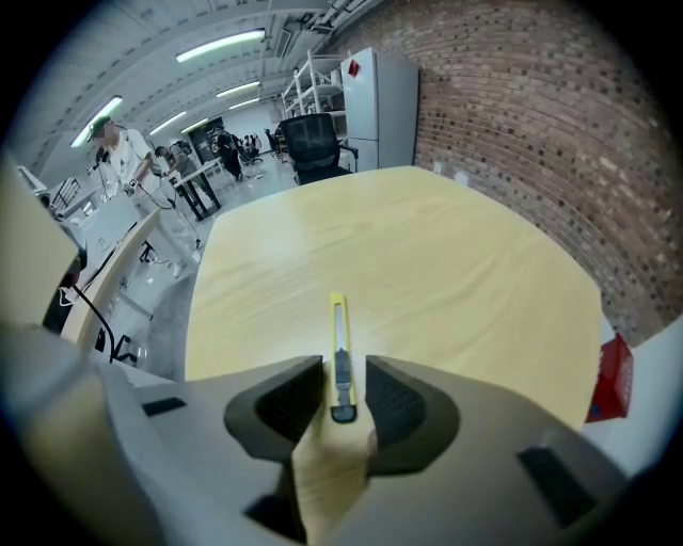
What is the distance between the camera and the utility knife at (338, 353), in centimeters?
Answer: 10.9cm.
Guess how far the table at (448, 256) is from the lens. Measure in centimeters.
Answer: 17.0cm.
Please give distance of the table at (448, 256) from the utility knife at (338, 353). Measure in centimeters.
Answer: 16.1cm.
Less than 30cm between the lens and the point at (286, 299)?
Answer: Yes.
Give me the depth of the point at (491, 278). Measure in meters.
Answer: 0.144m.
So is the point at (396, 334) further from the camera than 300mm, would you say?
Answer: No.
